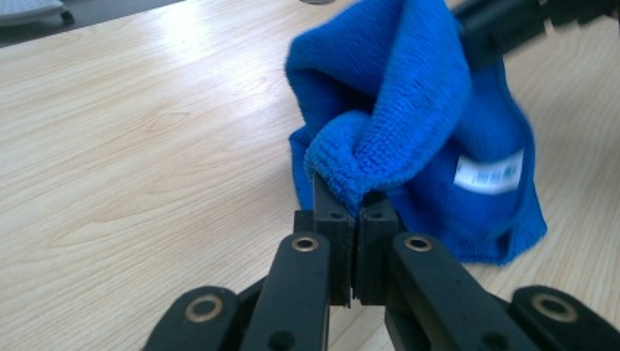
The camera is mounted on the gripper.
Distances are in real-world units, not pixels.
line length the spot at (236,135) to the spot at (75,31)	9.0 in
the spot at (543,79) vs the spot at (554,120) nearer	the spot at (554,120)
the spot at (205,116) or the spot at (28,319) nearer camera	the spot at (28,319)
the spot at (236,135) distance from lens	8.8 in
